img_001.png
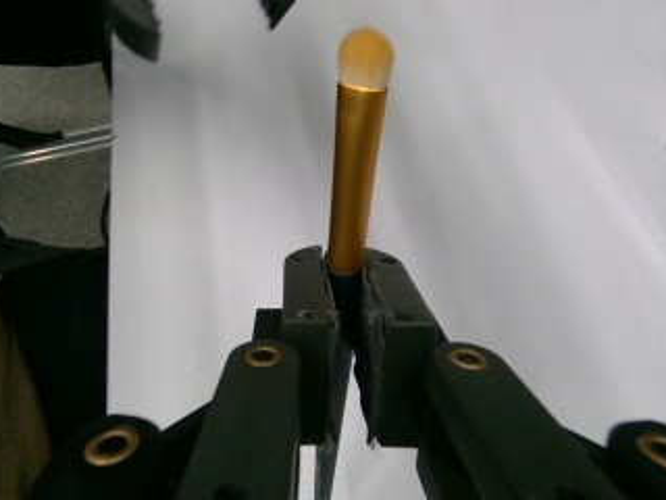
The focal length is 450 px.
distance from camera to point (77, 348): 320 mm
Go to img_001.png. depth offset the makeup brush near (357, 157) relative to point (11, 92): -1148 mm
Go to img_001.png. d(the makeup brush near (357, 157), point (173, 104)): 255 mm
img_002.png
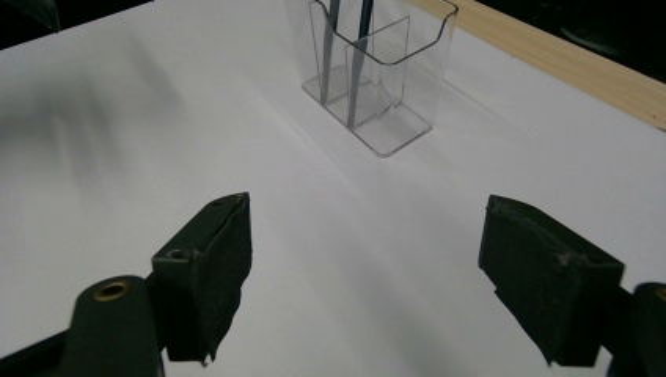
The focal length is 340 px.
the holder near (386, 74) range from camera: 212 mm
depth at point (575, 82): 355 mm
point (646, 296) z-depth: 62 mm
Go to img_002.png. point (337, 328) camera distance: 202 mm
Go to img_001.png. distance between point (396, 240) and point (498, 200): 59 mm
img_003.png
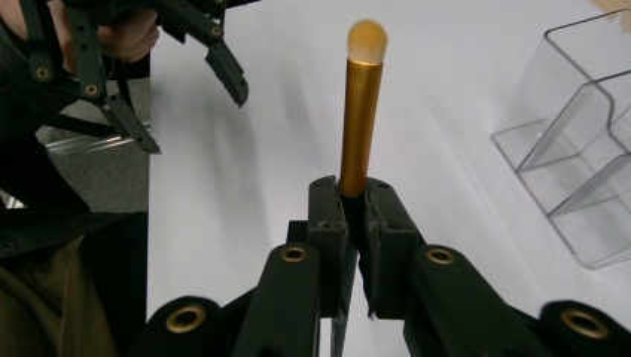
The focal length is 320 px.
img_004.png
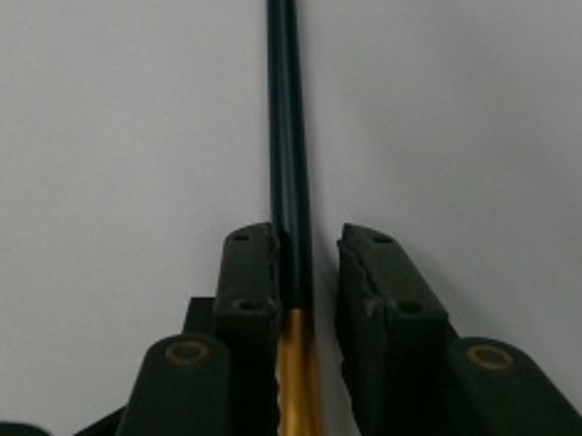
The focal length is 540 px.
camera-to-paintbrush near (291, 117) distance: 116 mm
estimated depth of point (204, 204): 115 mm
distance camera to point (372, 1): 123 mm
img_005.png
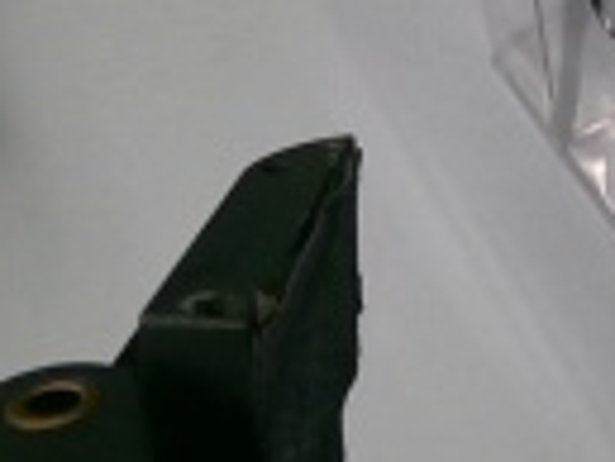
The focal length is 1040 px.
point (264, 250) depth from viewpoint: 81 mm
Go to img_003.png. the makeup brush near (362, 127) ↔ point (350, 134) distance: 4 mm
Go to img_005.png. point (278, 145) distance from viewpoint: 310 mm
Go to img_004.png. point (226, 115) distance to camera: 118 mm
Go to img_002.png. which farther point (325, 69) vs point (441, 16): Point (325, 69)
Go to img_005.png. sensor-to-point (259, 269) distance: 78 mm
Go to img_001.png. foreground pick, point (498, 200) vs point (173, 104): Point (498, 200)
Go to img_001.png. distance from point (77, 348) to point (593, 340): 325 mm
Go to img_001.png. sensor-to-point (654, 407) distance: 195 mm
